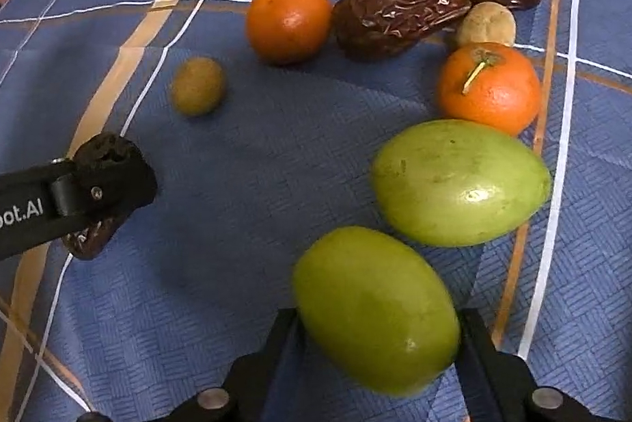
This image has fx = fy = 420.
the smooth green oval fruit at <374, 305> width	4.7 cm.
